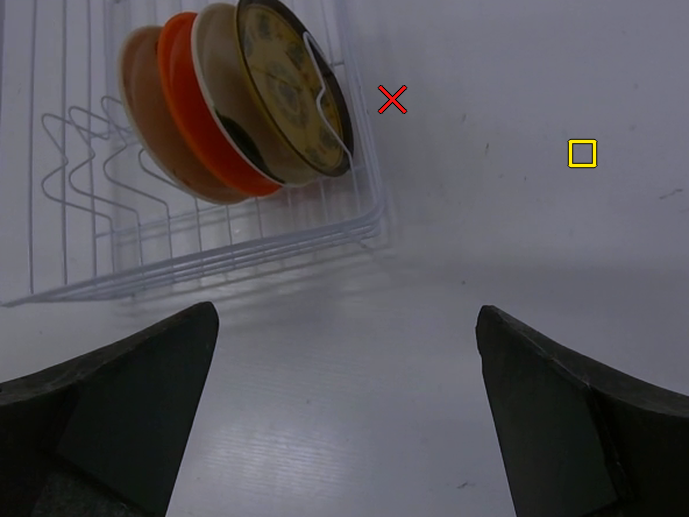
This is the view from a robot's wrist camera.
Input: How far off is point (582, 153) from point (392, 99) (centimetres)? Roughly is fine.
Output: 17
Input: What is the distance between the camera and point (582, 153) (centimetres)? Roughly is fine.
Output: 38
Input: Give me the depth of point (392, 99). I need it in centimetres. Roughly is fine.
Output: 43
